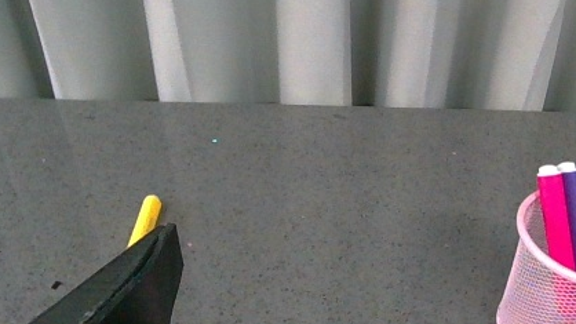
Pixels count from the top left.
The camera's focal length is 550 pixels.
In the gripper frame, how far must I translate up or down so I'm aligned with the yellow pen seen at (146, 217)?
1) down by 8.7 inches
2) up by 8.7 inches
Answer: 1
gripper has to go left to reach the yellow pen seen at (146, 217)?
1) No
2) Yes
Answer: 2
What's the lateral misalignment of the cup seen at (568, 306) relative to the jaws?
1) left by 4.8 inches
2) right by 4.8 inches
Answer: 2
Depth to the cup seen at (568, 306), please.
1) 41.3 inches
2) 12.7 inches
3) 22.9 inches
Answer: 2
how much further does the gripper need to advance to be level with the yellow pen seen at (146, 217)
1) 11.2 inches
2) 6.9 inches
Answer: 1
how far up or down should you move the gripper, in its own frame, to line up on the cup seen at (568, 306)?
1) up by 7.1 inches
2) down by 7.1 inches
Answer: 2
